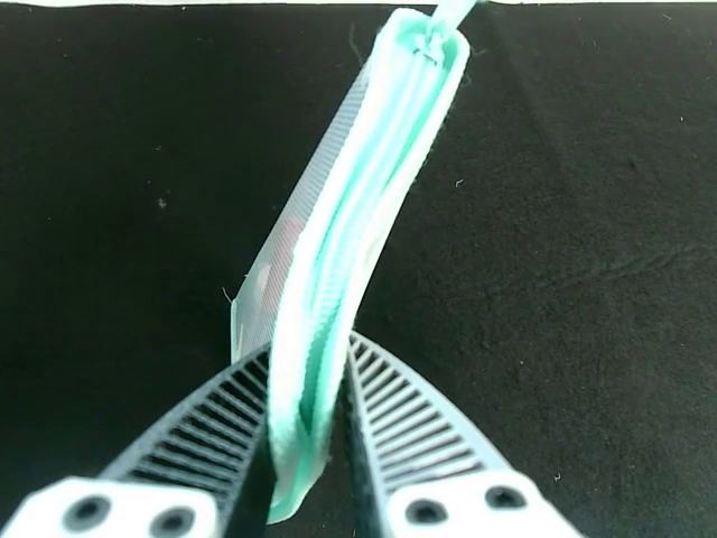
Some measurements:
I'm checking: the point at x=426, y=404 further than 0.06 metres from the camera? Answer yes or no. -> Yes
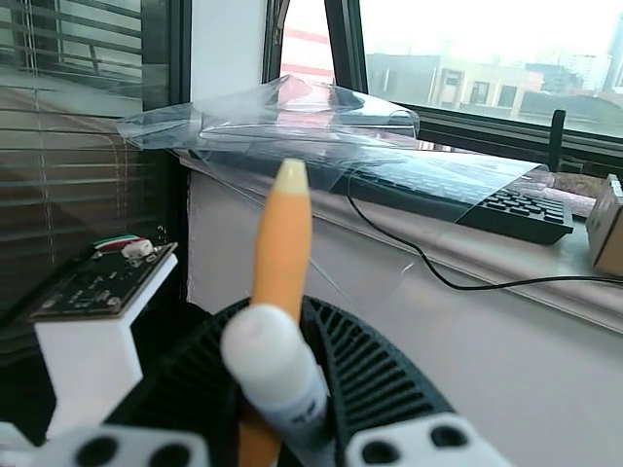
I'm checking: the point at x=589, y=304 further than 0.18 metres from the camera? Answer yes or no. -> Yes
